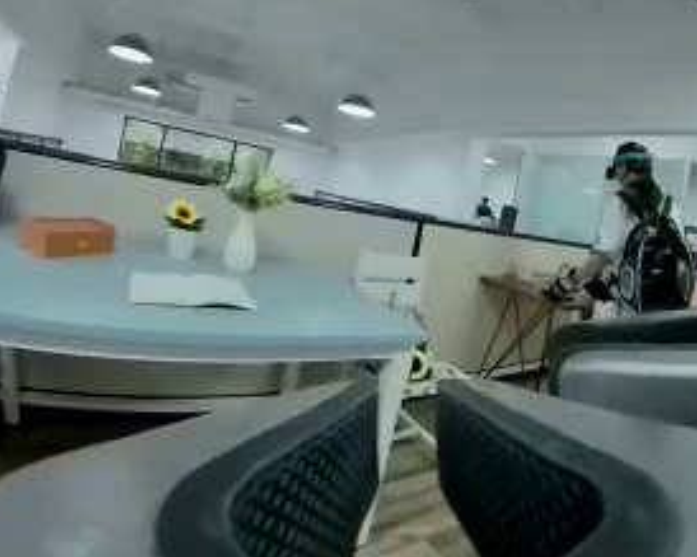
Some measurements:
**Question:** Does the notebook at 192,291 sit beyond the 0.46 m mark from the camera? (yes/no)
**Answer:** Yes.

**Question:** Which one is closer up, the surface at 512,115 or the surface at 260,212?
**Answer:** The surface at 260,212.

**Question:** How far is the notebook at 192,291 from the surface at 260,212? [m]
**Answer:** 0.68 m.

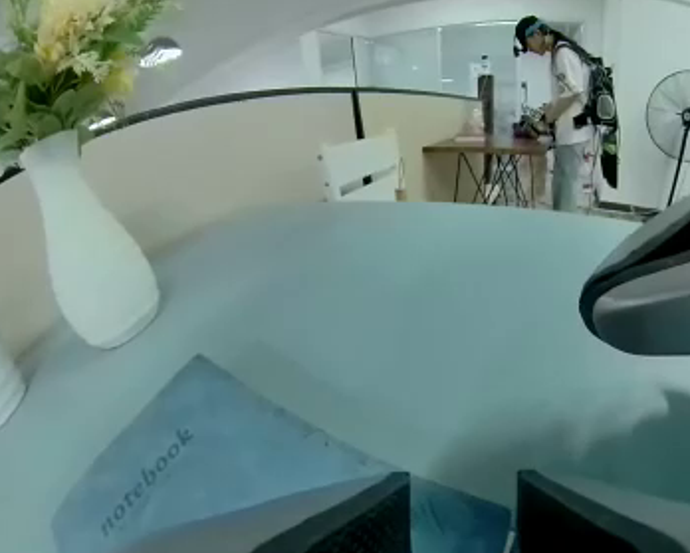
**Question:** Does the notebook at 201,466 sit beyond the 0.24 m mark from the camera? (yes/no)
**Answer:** No.

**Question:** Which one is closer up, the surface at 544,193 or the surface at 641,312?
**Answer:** The surface at 641,312.

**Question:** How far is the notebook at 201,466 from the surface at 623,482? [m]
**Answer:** 0.20 m.

